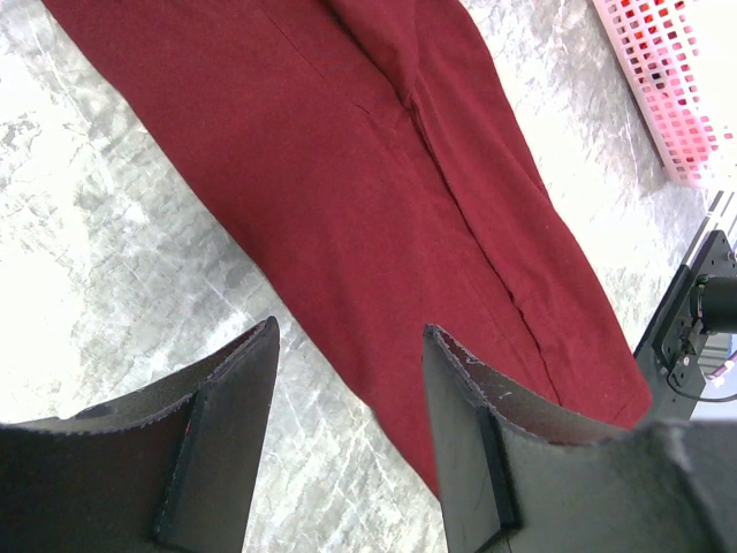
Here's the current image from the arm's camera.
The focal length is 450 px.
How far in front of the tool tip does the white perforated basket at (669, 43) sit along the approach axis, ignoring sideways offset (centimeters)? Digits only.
32.9
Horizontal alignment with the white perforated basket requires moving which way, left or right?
right
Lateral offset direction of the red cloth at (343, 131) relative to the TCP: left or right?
left
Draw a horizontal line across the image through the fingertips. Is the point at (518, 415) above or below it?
below
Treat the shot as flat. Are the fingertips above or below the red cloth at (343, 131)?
below
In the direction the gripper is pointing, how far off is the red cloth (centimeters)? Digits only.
17.2
